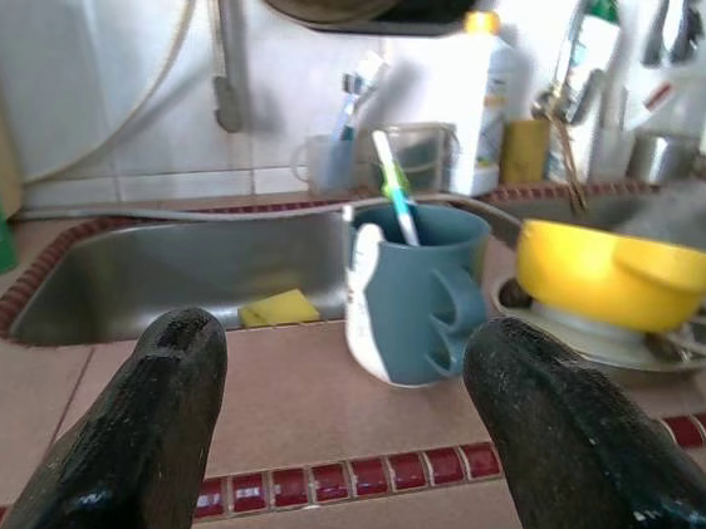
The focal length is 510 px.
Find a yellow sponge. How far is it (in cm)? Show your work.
Location: (276, 308)
Endpoints: (238, 312), (313, 305)
Span in the image = √((313 − 238)² + (312 − 305)²) = 75 px
Physical span ≈ 10.2 cm
Distance = focal length × physical span / span in the image = 510 × 10.2 / 75 = 69.4 cm
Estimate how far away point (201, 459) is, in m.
0.09
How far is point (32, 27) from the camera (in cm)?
61.2
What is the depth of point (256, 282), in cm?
71.0
